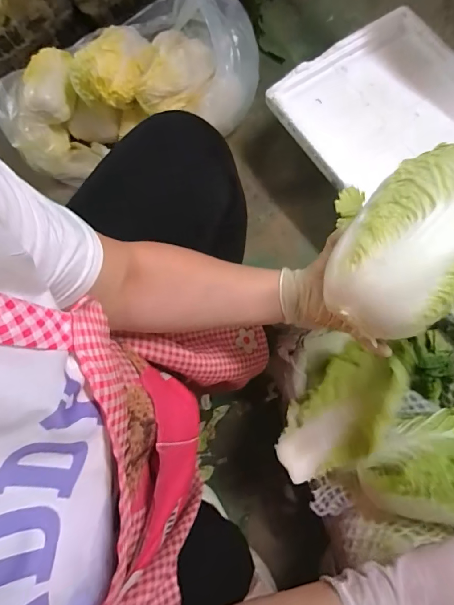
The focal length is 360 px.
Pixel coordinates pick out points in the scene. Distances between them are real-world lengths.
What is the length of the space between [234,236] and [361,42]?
1.982 ft

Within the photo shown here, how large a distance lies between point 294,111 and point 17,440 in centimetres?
72.5

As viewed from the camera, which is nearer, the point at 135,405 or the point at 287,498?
the point at 135,405

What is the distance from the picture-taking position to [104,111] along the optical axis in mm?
739

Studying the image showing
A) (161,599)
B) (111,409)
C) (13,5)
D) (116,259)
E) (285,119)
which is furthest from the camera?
(13,5)

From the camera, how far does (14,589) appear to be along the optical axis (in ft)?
0.758

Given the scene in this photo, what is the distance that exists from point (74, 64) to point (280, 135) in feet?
1.463

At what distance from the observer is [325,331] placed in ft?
2.112

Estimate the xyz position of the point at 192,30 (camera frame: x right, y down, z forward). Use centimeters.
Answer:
(-7.9, -66.0, 78.4)

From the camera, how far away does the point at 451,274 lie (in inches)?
11.04

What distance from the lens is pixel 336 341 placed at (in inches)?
24.91

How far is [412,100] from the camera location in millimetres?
659

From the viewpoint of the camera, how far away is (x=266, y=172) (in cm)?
83.0

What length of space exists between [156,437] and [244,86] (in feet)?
2.551

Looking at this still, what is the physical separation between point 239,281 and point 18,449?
24.9cm

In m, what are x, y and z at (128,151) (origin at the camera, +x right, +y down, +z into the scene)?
(-0.112, -0.184, 0.418)

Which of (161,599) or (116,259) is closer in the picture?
(116,259)

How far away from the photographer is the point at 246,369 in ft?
1.764

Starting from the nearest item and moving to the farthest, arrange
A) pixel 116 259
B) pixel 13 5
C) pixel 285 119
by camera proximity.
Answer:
1. pixel 116 259
2. pixel 285 119
3. pixel 13 5

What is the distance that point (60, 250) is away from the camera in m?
0.270

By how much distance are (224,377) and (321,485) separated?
25.5cm

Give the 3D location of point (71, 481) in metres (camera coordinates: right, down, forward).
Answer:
(-0.091, 0.105, 0.255)

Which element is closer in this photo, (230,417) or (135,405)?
(135,405)
